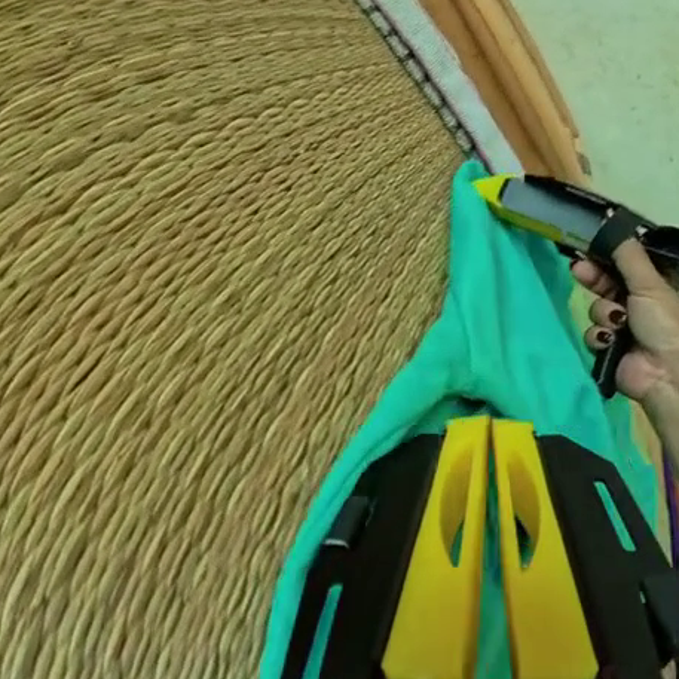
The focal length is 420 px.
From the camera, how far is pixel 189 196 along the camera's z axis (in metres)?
0.159

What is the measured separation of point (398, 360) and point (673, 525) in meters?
1.170

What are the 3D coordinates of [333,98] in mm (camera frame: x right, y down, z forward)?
(-14, -153, 254)

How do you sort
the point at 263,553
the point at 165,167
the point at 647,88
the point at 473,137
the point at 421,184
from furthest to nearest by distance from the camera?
1. the point at 647,88
2. the point at 473,137
3. the point at 421,184
4. the point at 165,167
5. the point at 263,553

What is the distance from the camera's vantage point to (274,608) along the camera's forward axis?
4.76 inches

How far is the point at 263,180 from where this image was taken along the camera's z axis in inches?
7.48

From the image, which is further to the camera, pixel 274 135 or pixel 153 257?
pixel 274 135

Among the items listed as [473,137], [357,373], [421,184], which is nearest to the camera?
[357,373]

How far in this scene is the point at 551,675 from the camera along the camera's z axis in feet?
0.143

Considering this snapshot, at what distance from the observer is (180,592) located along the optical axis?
0.106 m

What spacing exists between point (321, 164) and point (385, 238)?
0.188 ft

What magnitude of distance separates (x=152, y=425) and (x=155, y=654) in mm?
64

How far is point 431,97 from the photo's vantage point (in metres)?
0.370

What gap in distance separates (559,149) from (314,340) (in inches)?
17.42

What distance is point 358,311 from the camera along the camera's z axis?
209 mm

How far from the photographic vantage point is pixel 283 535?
5.34 inches

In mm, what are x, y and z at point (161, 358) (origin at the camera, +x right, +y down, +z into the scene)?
(-57, 4, 132)

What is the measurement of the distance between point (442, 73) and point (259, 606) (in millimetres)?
439

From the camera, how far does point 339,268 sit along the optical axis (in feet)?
0.686

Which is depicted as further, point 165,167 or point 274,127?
point 274,127

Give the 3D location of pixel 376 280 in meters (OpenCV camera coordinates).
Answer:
(0.019, -0.032, 0.228)

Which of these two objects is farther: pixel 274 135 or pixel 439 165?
pixel 439 165

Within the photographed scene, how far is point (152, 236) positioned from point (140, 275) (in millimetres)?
15
